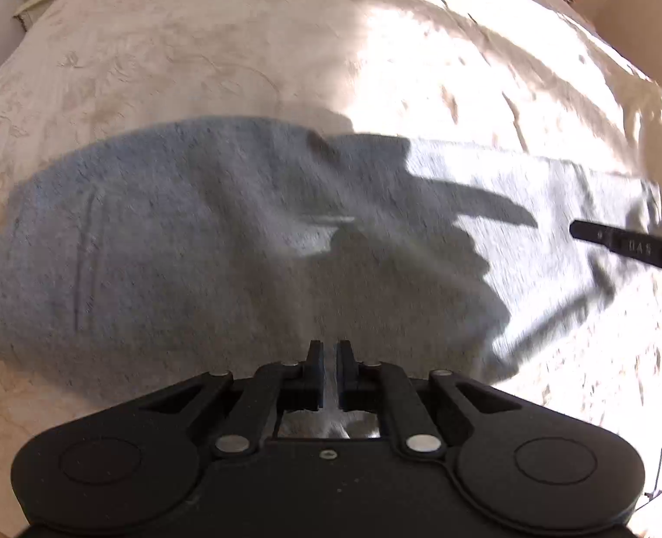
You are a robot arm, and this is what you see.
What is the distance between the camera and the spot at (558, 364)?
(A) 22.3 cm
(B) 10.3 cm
A
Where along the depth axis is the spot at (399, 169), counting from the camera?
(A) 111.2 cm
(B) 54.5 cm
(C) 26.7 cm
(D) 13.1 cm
C
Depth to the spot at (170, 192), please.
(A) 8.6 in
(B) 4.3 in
A
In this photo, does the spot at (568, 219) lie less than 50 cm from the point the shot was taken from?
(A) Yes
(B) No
A
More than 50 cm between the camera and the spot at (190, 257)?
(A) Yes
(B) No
B
